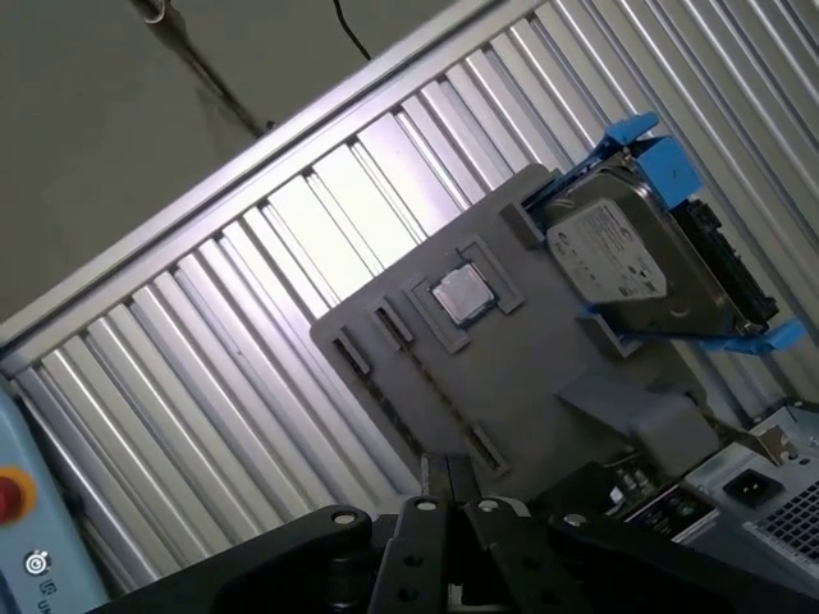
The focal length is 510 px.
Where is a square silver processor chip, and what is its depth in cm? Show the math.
Location: (462, 293)
Endpoints: (449, 274), (477, 314)
Size in the image = √((477 − 449)² + (314 − 274)²) = 49 px
Physical size ≈ 3.3 cm
Distance = focal length × physical size ÷ size in the image = 510 × 3.3 ÷ 49 = 34.3 cm
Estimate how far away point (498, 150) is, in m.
0.367
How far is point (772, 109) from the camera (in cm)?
37.1
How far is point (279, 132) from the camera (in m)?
0.361
